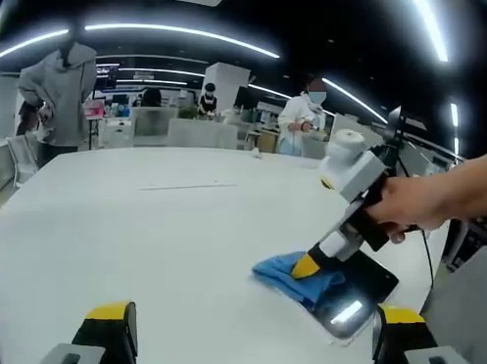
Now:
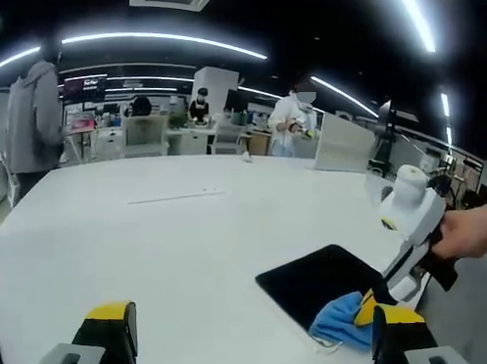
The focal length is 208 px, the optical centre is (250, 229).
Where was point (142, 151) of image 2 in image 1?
[150, 142]
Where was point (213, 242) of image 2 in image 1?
[221, 232]
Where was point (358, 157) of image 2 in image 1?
hidden
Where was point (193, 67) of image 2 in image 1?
[205, 62]
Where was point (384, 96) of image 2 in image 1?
[394, 102]
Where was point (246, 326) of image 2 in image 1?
[254, 317]
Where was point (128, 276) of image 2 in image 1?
[133, 261]
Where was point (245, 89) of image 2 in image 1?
[255, 87]
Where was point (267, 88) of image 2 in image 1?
[277, 87]
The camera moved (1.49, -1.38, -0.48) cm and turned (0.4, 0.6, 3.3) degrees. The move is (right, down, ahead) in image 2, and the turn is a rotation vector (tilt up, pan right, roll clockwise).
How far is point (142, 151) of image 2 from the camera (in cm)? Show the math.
In image 1: (150, 142)
Lens distortion: too large to triangulate
Depth by eye ~ 139.7 cm
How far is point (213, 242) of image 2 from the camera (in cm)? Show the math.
In image 1: (221, 232)
Lens distortion: small
Corrected for the turn = (221, 232) rotated by (-0.4, -0.6, -3.3) degrees = (219, 235)
Disparity in y = 235 - 242 = -7 px, too small to triangulate
Depth by eye ~ 44.4 cm
